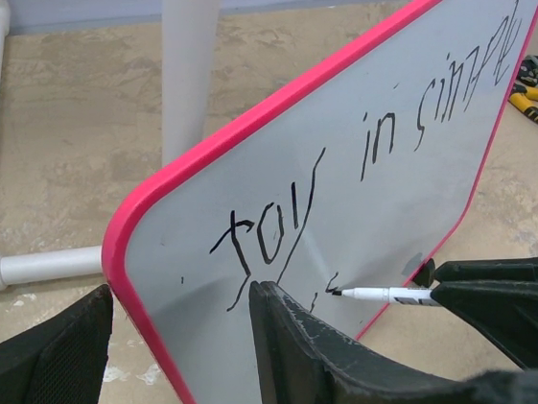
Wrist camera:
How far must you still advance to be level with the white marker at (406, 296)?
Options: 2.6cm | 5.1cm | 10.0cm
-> 5.1cm
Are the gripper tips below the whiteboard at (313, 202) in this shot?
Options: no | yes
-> yes
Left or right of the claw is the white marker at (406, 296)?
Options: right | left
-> right
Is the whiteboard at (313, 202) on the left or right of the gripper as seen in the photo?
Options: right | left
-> right
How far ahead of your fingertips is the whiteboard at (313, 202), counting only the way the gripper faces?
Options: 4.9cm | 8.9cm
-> 4.9cm
